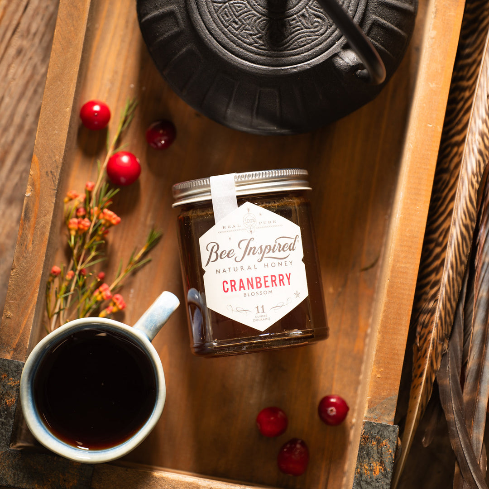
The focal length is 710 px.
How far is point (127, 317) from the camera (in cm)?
40.8
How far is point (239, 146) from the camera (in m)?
0.413
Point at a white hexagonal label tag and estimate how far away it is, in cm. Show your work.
Pixel: (254, 266)
Edge pixels: (245, 203), (261, 330)
Span in the image = √((261 - 245)² + (330 - 203)²) = 128 px
Physical span ≈ 6.5 cm
Depth = focal length × physical span / span in the image = 710 × 6.5 / 128 = 36.1 cm
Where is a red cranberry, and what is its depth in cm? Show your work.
Pixel: (293, 457)
Edge pixels: (288, 474), (299, 438)
Span in the image = √((299 - 288)² + (474 - 438)²) = 38 px
Physical span ≈ 2.1 cm
Depth = focal length × physical span / span in the image = 710 × 2.1 / 38 = 39.2 cm
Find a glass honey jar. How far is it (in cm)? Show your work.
Pixel: (250, 262)
Edge pixels: (238, 174), (261, 350)
Span in the image = √((261 - 238)² + (350 - 174)²) = 177 px
Physical span ≈ 9.1 cm
Depth = focal length × physical span / span in the image = 710 × 9.1 / 177 = 36.5 cm
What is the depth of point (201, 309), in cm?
37.4
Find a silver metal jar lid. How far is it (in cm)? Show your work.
Pixel: (244, 184)
Edge pixels: (173, 194), (308, 176)
Span in the image = √((308 - 173)² + (194 - 176)²) = 136 px
Physical span ≈ 7.1 cm
Depth = focal length × physical span / span in the image = 710 × 7.1 / 136 = 37.1 cm
